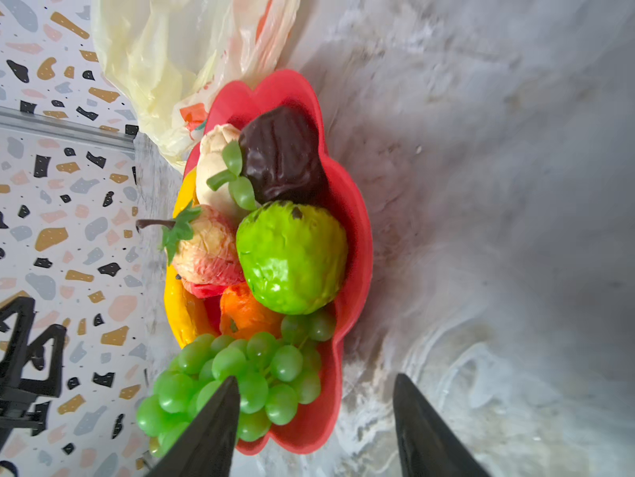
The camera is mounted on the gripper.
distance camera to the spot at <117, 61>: 29 centimeters.
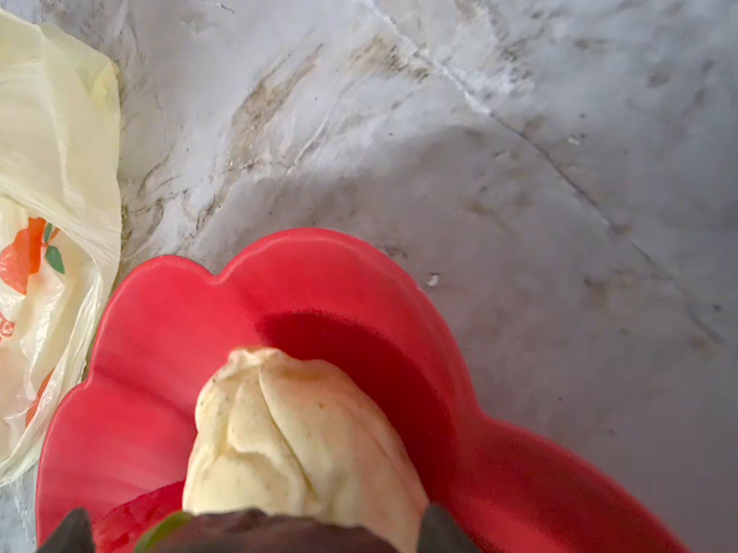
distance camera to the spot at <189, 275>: 17 centimeters.
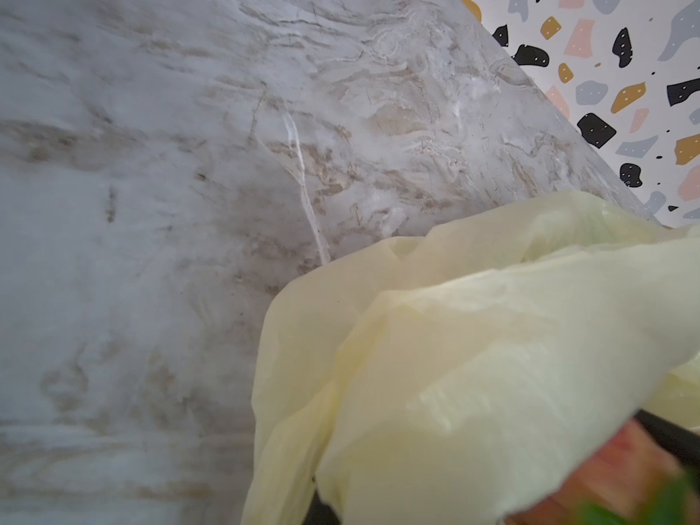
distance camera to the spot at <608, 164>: 46 centimeters.
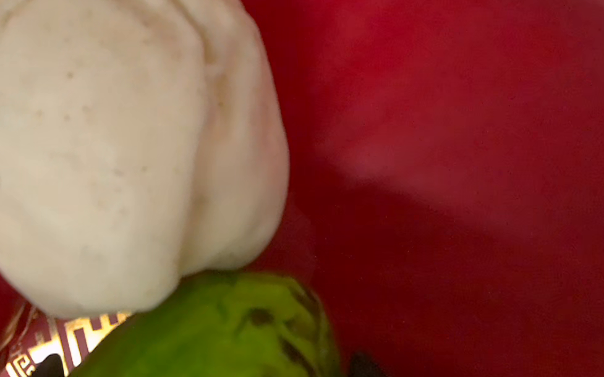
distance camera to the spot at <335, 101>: 10 centimeters.
